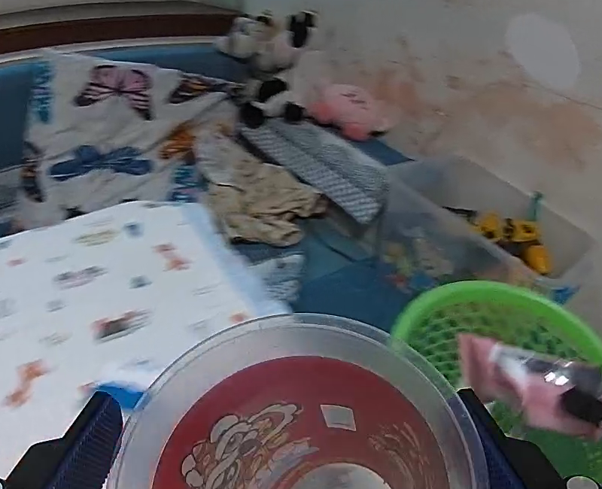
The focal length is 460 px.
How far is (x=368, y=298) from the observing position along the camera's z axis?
0.976 m

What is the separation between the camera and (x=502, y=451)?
0.084 meters

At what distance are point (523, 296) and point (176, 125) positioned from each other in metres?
0.964

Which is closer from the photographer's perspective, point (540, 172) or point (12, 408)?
point (12, 408)

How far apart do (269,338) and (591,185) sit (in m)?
1.004

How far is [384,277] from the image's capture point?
40.94 inches

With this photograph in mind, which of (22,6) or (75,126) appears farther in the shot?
(22,6)

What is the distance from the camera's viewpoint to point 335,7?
4.226 ft

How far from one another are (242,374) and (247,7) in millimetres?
1734

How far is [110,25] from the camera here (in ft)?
4.277

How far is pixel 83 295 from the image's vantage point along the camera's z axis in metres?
0.426

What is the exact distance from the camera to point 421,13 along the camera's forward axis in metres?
1.084

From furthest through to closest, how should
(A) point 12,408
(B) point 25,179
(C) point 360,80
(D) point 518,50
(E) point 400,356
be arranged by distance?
(C) point 360,80
(B) point 25,179
(D) point 518,50
(A) point 12,408
(E) point 400,356

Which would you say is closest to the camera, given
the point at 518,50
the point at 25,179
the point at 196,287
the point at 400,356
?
the point at 400,356

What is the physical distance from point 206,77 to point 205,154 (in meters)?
0.286

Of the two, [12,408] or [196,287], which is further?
[196,287]

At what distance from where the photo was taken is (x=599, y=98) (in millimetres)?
803

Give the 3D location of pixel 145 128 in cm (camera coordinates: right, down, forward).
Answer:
(-39.1, -29.9, 110.7)

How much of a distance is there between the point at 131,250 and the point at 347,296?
0.567 m

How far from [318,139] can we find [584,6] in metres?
0.767

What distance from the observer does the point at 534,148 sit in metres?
0.957

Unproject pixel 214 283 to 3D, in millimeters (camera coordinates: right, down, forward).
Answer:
(-91, 40, 479)

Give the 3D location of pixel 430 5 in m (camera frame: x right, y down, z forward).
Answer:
(0.339, -0.620, 1.054)
